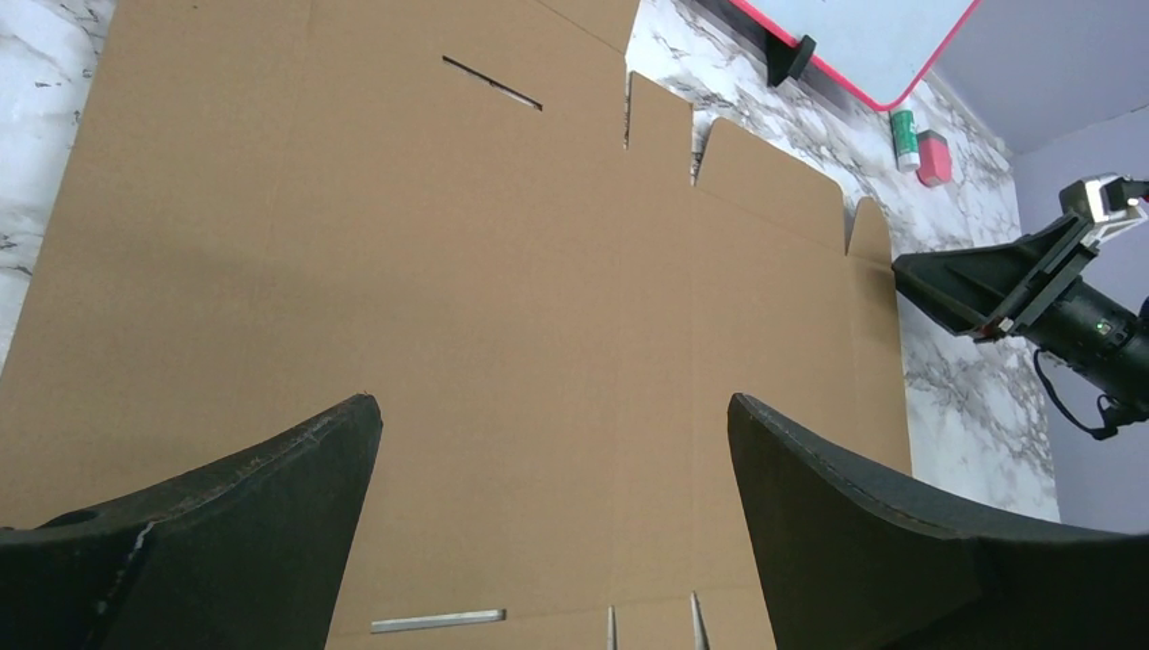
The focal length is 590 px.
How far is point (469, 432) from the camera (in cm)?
26.4
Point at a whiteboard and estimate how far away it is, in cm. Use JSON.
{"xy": [884, 37], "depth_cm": 47.7}
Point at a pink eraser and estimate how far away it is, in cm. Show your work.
Pixel: (935, 172)
Edge pixels: (934, 132), (934, 184)
Apparent size = 184 − 132 = 52 px
Actual size ≈ 5.6 cm
Distance = focal length × actual size / apparent size = 590 × 5.6 / 52 = 63.5 cm
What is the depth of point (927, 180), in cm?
61.8
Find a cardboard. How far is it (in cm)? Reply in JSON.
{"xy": [340, 229], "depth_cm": 24.6}
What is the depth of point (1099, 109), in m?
0.762
